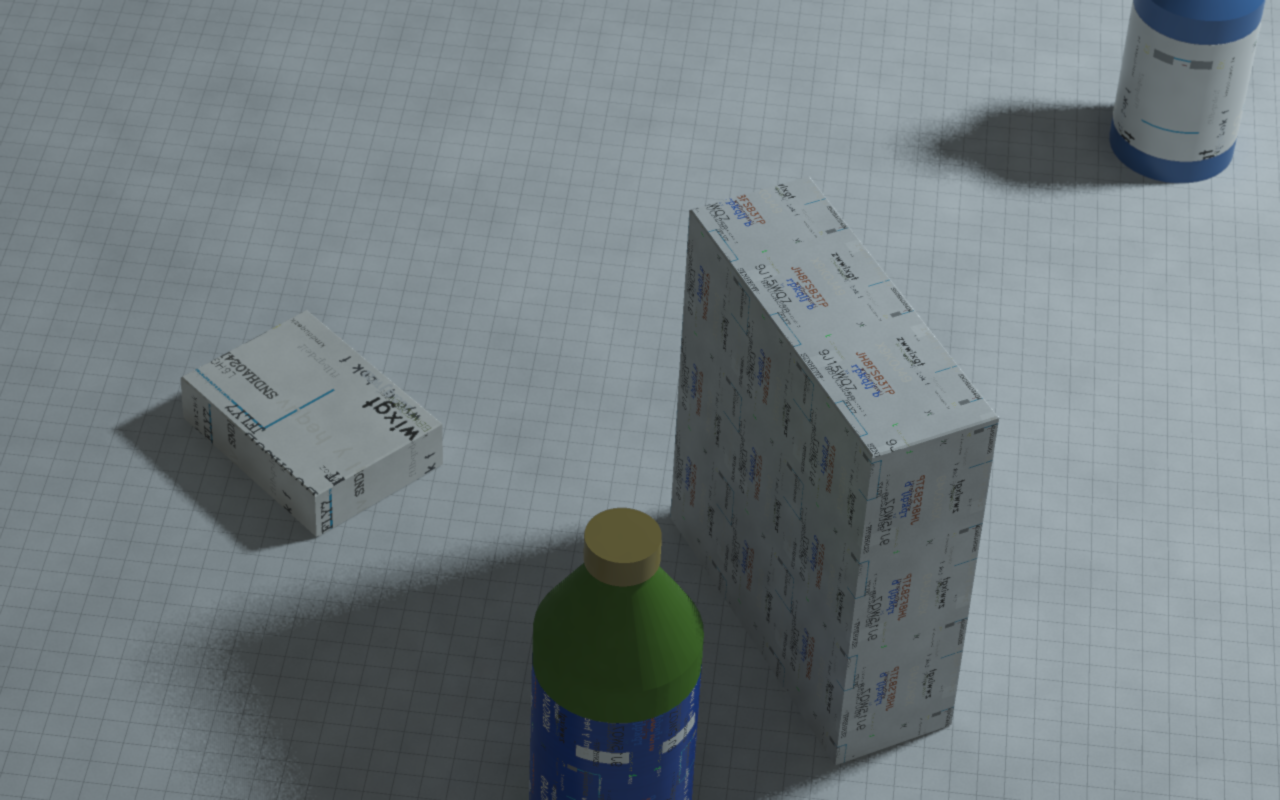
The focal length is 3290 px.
What's the 3D distance the bottle at column 615, row 672 to the box at column 828, row 466? In metres, please.

0.13 meters or so.

What margin of depth does the point at column 246, row 390 have over the box at column 828, row 466? In metres, please.

0.20 meters, approximately.

How far into the scene is the bottle at column 615, row 672, counting from the camera? In metres, please.

About 1.28 meters.

How much extra depth does the point at column 720, row 165 have over the point at column 1198, row 709? In metres, please.

The point at column 720, row 165 is farther by 0.26 meters.

What's the camera's distance to the point at column 815, row 483? In metres, please.

Its depth is about 1.35 meters.

How far does the point at column 695, row 631 lie from the point of view of this shot? In metres, please.

Approximately 1.30 meters.

Looking at this photo, what's the depth of the point at column 856, row 675? In metres, please.

I'd say 1.38 meters.

Estimate how far from the lens the point at column 1211, row 785 is. In metres, please.

Looks like 1.42 meters.

